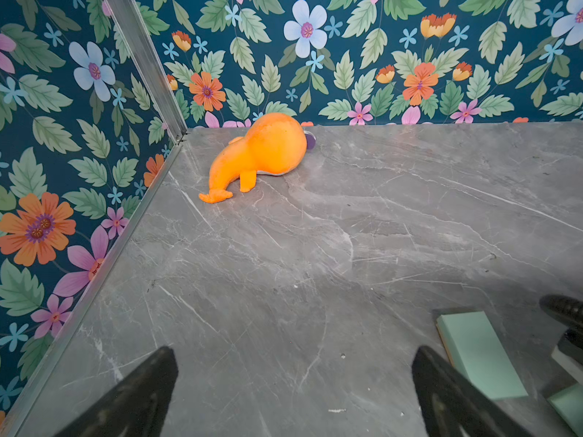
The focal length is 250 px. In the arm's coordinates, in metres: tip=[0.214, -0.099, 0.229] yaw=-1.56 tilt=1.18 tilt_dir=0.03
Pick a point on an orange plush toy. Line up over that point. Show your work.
Orange plush toy: pixel (270, 150)
Going straight down, the gripper lands at: (307, 415)
Offset right in the picture ≈ -0.058 m
Offset up in the picture ≈ 0.352 m
Picture right, in the arm's axes = (cos(yaw), sin(yaw)) = (cos(-1.56), sin(-1.56)) = (0.011, -1.000)
Picture up, in the arm's axes = (-sin(yaw), cos(yaw)) = (1.000, 0.011)
Move = offset right × picture right + offset up × picture up = -0.058 × (0.011, -1.000) + 0.352 × (1.000, 0.011) = (0.351, 0.062) m
New position = tip + move = (0.214, -0.099) + (0.351, 0.062) = (0.565, -0.037) m
Length of the move = √(0.351² + 0.062²) = 0.356 m
Lined up to begin with (within 0.02 m)? 0.356 ≥ 0.02, so no
